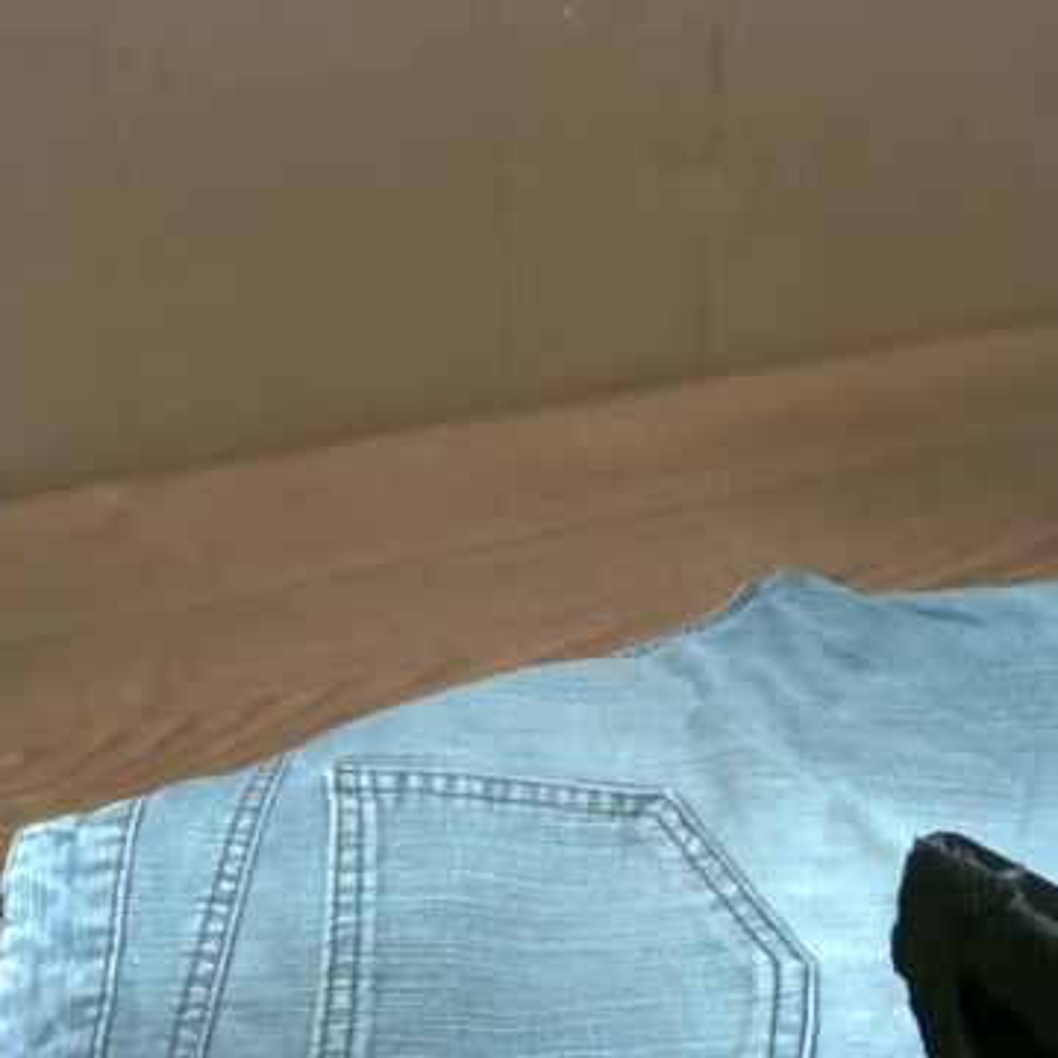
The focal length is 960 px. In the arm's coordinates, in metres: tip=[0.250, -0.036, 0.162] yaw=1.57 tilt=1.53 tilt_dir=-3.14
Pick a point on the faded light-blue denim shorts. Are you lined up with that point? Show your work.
Faded light-blue denim shorts: at (568, 865)
Spot straight below the gripper: below the picture
Offset right in the picture ≈ 0.024 m
Offset up in the picture ≈ 0.128 m
Picture right, in the arm's axes = (cos(yaw), sin(yaw)) = (cos(1.57), sin(1.57)) = (0.001, 1.000)
Picture up, in the arm's axes = (-sin(yaw), cos(yaw)) = (-1.000, 0.001)
Move = offset right × picture right + offset up × picture up = 0.024 × (0.001, 1.000) + 0.128 × (-1.000, 0.001) = (-0.128, 0.024) m
Goal = tip + move = (0.250, -0.036) + (-0.128, 0.024) = (0.122, -0.012) m
Length of the move = √((-0.128)² + 0.024²) = 0.130 m
Lined up (within 0.02 m)? 0.130 ≥ 0.02, so no
